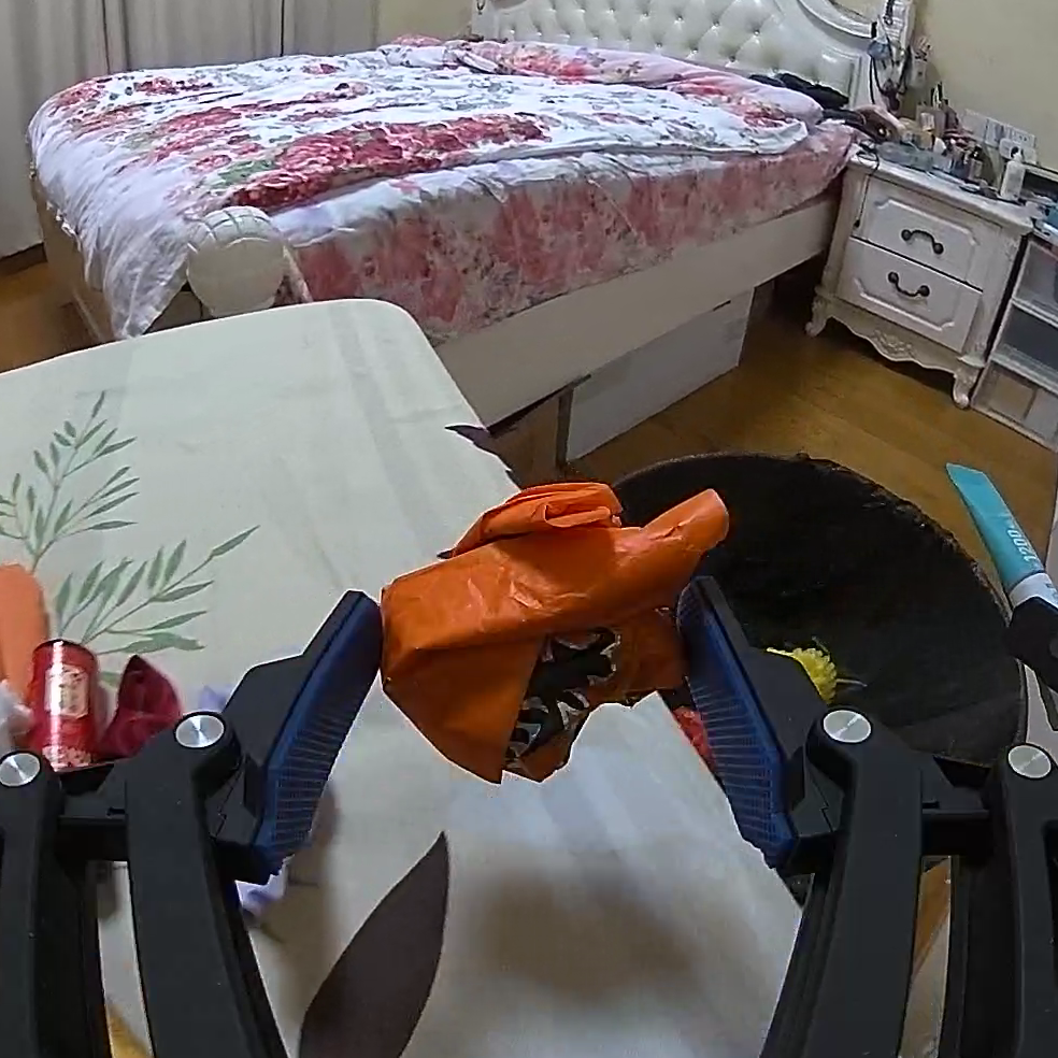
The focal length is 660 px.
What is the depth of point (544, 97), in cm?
112.9
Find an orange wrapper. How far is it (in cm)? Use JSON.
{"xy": [545, 618], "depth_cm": 10.0}
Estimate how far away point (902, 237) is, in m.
1.474
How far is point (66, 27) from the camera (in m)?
1.751
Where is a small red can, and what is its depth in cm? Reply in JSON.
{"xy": [67, 672], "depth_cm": 14.8}
